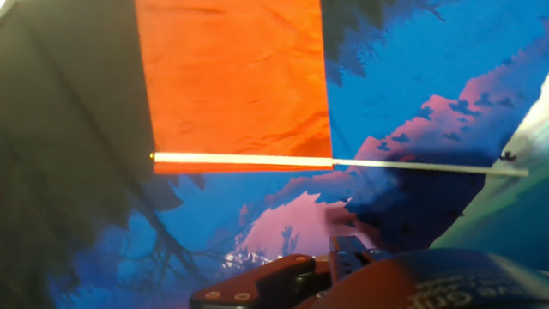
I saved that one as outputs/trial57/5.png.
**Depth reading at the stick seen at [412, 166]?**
around 16.2 in

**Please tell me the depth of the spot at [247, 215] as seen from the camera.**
around 17.2 in

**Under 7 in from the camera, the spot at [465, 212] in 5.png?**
no

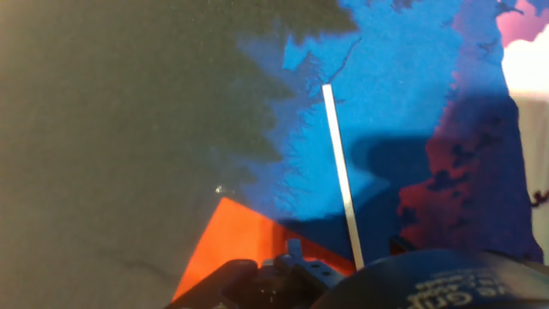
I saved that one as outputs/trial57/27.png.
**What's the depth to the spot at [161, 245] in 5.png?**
around 17.9 in

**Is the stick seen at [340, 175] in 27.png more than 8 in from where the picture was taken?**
yes

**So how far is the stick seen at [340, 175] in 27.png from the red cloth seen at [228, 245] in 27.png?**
around 3.7 in

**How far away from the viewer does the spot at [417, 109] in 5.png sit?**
around 15.9 in

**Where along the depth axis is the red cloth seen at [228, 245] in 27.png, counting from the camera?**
around 10.9 in

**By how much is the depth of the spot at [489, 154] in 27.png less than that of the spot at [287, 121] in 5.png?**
5.6 in

